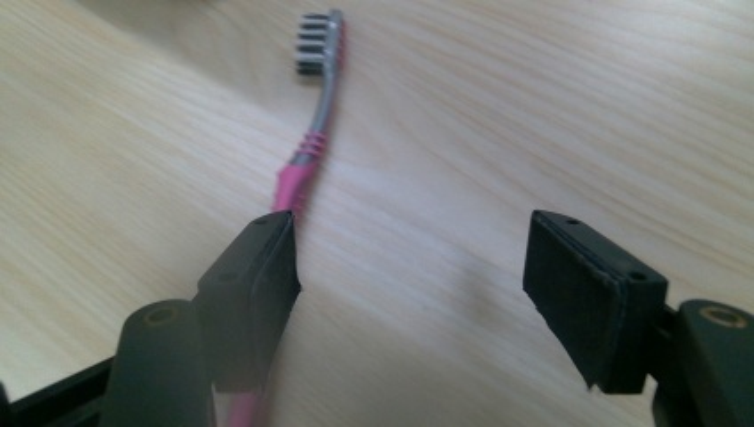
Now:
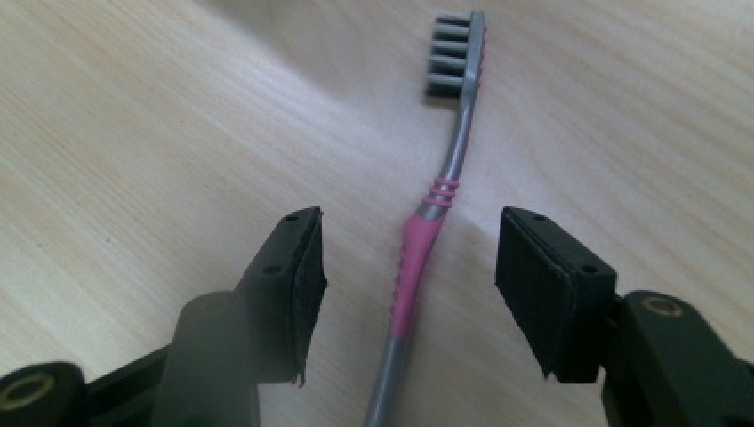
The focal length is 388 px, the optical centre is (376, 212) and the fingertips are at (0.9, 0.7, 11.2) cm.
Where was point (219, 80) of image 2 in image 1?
[123, 78]
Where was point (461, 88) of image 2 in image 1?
[323, 63]
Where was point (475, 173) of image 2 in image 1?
[346, 133]
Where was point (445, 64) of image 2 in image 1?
[307, 46]
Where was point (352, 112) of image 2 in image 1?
[239, 94]
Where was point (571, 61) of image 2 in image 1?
[418, 44]
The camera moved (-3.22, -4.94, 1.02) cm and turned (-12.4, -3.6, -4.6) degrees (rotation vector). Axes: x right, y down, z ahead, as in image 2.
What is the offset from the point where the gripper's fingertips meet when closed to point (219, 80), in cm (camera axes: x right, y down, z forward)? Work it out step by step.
Same point in image 1: (123, 78)
Lens distortion: small
Corrected for the turn = (123, 78) rotated by (12.4, 3.6, 4.6) degrees = (147, -39)
Parallax in y = -39 - 80 = -119 px
Pixels from centre = -39 - 212 = -251 px
Depth = (focal length · move down - pixels from centre · move ahead) / parallax = (388 · (-4.94) - (-251) · 1.02) / (-119) = (-1916.72 - (-256.02)) / (-119) = -1660.7 / (-119) = 14.0 cm
Right of the camera = (x - centre x) · depth / focal length = (219 - 376) · 14.0 / 388 = -5.7 cm
Down from the camera = (y - centre y) · depth / focal length = (80 - 212) · 14.0 / 388 = -4.8 cm
Offset = (right, down, depth) - fingertips = (-5.7, -4.8, 14.0) - (0.9, 0.7, 11.2) = (-6.6, -5.5, 2.8) cm
Between the fingers? no
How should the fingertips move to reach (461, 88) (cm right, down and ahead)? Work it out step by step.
Same point in image 1: (323, 63)
Lens distortion: small
Corrected for the turn = (323, 63) rotated by (12.4, 3.6, 4.6) degrees = (360, -46)
Parallax in y = -46 - 88 = -134 px
Pixels from centre = -46 - 212 = -258 px
Depth = (focal length · move down - pixels from centre · move ahead) / parallax = (388 · (-4.94) - (-258) · 1.02) / (-134) = (-1916.72 - (-263.16)) / (-134) = -1653.56 / (-134) = 12.3 cm
Right of the camera = (x - centre x) · depth / focal length = (461 - 376) · 12.3 / 388 = 2.7 cm
Down from the camera = (y - centre y) · depth / focal length = (88 - 212) · 12.3 / 388 = -3.9 cm
Offset = (right, down, depth) - fingertips = (2.7, -3.9, 12.3) - (0.9, 0.7, 11.2) = (1.8, -4.6, 1.1) cm
Between the fingers? no
